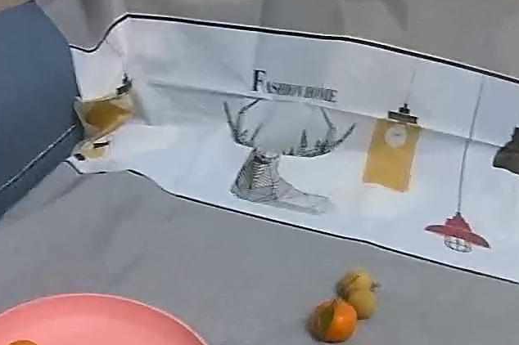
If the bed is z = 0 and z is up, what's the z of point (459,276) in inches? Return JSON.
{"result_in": 0.0}
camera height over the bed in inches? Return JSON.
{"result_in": 13.7}
